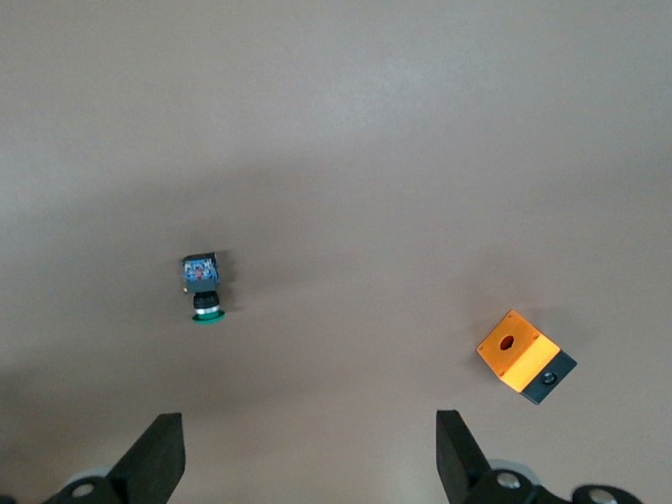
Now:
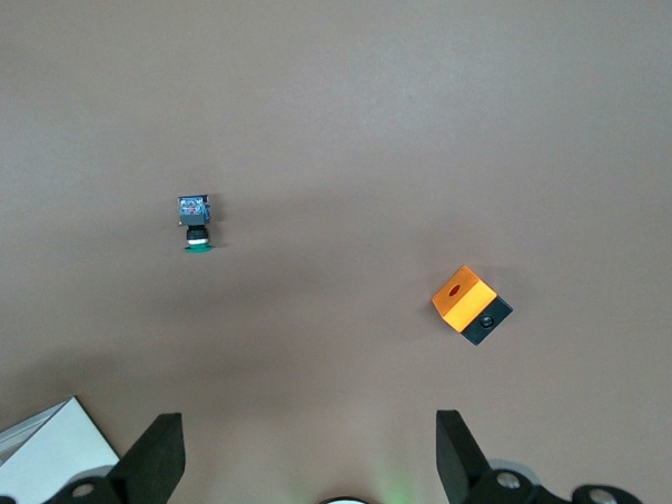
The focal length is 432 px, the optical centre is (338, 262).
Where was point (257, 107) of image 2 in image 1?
[270, 147]
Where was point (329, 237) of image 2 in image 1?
[360, 291]
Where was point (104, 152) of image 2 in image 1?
[84, 211]
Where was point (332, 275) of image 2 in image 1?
[364, 332]
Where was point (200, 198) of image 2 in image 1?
[208, 259]
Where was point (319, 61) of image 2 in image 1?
[343, 90]
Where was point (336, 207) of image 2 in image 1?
[367, 257]
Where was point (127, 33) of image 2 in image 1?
[104, 66]
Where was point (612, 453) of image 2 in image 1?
[668, 490]
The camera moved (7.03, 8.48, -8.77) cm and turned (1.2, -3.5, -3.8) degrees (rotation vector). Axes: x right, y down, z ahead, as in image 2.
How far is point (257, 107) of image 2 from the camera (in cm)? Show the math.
Match in image 1: (270, 147)
Lens distortion: small
With the camera's turn undone = (270, 147) rotated by (-1.2, 3.5, 3.8) degrees = (304, 154)
Disparity in x = 304 - 257 = 47 px
Pixels from centre = 304 - 338 = -34 px
Depth = (focal length * move right - pixels from centre * move ahead) / disparity = (432 * 7.03 - (-34) * (-8.77)) / 47 = (3036.96 - 298.18) / 47 = 2738.78 / 47 = 58.3 cm
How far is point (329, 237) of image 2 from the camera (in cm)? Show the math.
Match in image 1: (360, 291)
Lens distortion: small
With the camera's turn undone = (360, 291) rotated by (-1.2, 3.5, 3.8) degrees = (384, 303)
Disparity in y = 303 - 237 = 66 px
Pixels from centre = 303 - 262 = 41 px
Depth = (focal length * move down - pixels from centre * move ahead) / disparity = (432 * 8.48 - 41 * (-8.77)) / 66 = (3663.36 - (-359.57)) / 66 = 4022.93 / 66 = 61.0 cm
